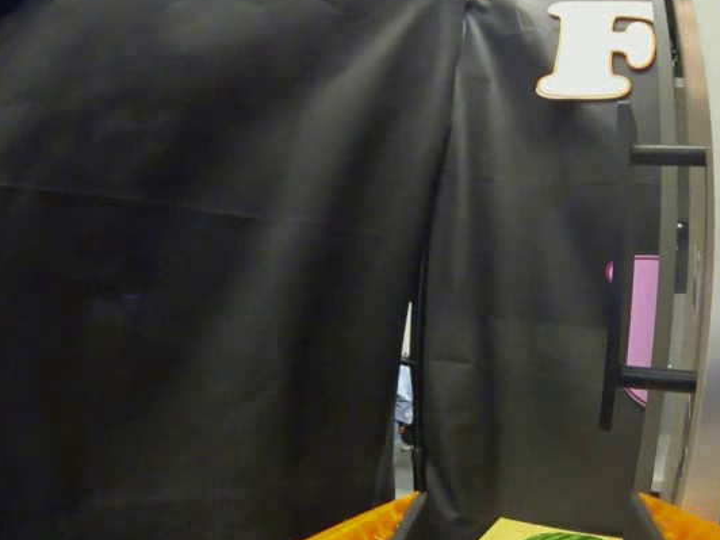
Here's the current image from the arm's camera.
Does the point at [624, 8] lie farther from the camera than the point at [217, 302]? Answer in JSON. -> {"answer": true}
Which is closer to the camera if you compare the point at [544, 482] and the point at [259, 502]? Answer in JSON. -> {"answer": "point at [259, 502]"}
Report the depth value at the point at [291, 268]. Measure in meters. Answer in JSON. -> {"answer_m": 0.544}
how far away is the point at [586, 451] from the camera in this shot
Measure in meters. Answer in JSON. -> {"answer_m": 0.597}
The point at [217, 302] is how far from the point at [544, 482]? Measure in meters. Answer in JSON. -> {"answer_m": 0.644}
